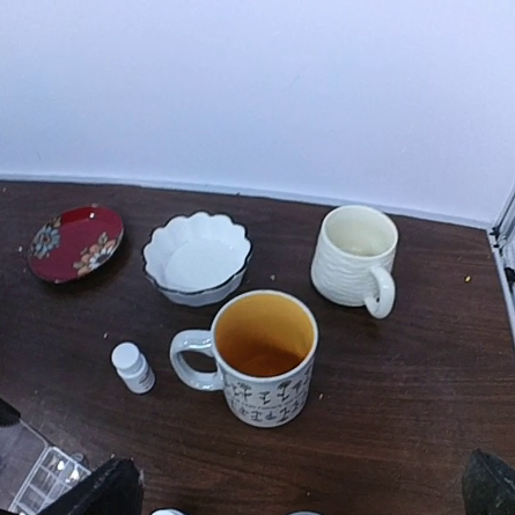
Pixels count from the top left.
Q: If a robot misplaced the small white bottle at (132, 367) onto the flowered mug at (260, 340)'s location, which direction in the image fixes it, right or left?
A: Left.
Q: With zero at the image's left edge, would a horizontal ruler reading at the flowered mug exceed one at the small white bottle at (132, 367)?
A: Yes.
